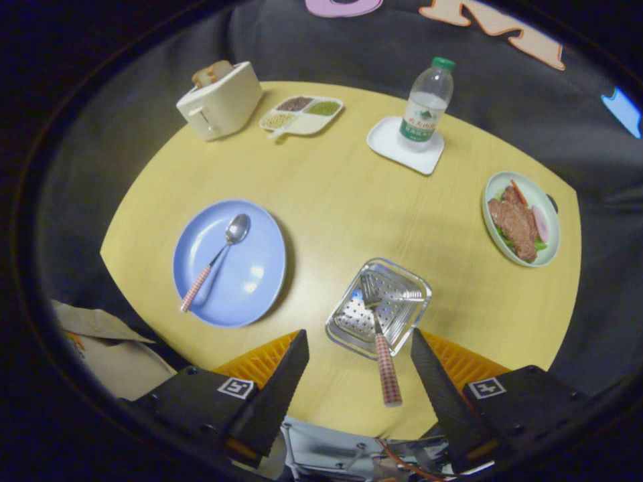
[request] Quick one: depth of the spot at (360, 383)?
[reply] Approximately 24.7 cm
[request] Using depth, how far is the spot at (411, 227) from the spot at (430, 149)?
[reply] Approximately 18.8 cm
[request] I'd like to know the distance between the spot at (547, 180) and the spot at (360, 383).
[reply] Approximately 63.4 cm
[request] is the camera less than 53 cm away from the spot at (411, 227)
[reply] Yes
[request] Estimate how far the spot at (246, 298) lies from the spot at (349, 310) in the physical scene.
[reply] Approximately 15.2 cm
[request] Camera distance of the spot at (430, 149)?
[reply] Approximately 33.7 cm
[request] i need the depth for the spot at (547, 180)
[reply] Approximately 28.9 cm
